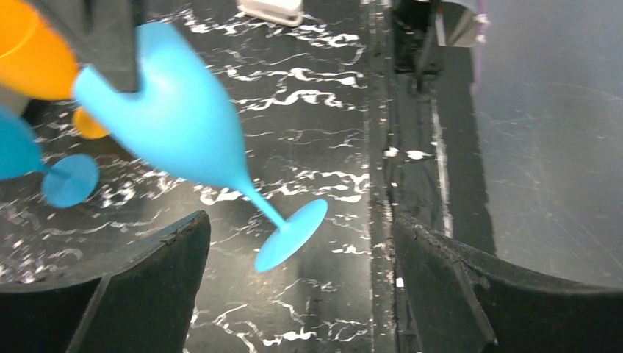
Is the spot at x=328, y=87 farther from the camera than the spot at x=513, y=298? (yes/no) Yes.
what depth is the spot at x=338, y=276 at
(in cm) 37.2 cm.
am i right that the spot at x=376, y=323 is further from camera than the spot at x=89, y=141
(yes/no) No.
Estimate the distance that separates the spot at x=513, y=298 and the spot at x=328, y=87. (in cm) 42.9 cm.
